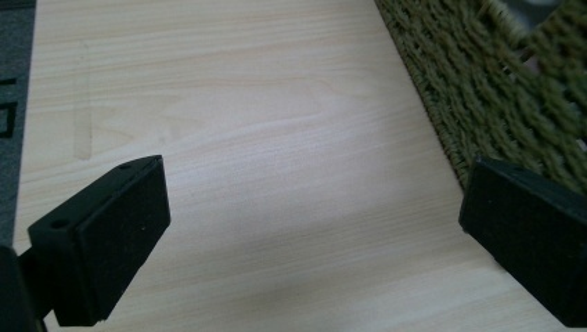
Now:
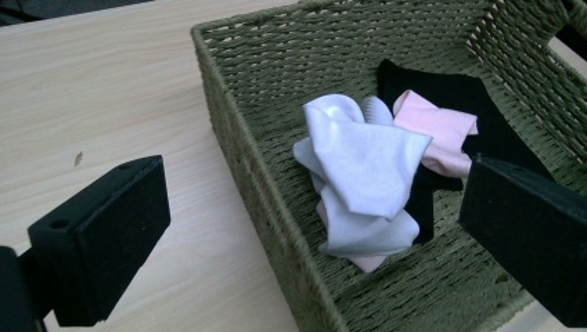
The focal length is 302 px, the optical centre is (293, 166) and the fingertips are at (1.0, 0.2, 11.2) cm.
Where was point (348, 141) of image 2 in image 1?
out of view
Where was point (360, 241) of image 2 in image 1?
out of view
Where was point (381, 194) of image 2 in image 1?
out of view
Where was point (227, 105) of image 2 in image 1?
out of view
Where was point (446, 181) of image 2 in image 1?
out of view
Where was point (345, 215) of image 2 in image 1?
out of view
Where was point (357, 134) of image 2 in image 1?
out of view
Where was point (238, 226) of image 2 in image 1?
[387, 69]
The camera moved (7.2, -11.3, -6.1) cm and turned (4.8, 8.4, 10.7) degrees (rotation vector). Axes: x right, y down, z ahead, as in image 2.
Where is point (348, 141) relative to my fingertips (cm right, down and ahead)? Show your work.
In image 1: out of view, so can't triangulate
Depth by eye ≈ 22.9 cm
Right of the camera = (x - centre x) × depth / focal length = (348 - 293) × 22.9 / 302 = 4.2 cm
Down from the camera = (y - centre y) × depth / focal length = (141 - 166) × 22.9 / 302 = -1.9 cm
From the fingertips = (right, down, depth) - fingertips = (4.2, -1.9, 22.9) - (1.0, 0.2, 11.2) = (3.2, -2.1, 11.7) cm
Would the fingertips close on that exact spot? no
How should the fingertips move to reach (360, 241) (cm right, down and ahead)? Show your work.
In image 1: out of view, so can't triangulate
Depth by eye ≈ 22.0 cm
Right of the camera = (x - centre x) × depth / focal length = (360 - 293) × 22.0 / 302 = 4.9 cm
Down from the camera = (y - centre y) × depth / focal length = (241 - 166) × 22.0 / 302 = 5.5 cm
From the fingertips = (right, down, depth) - fingertips = (4.9, 5.5, 22.0) - (1.0, 0.2, 11.2) = (3.9, 5.3, 10.8) cm
Would the fingertips close on that exact spot? no
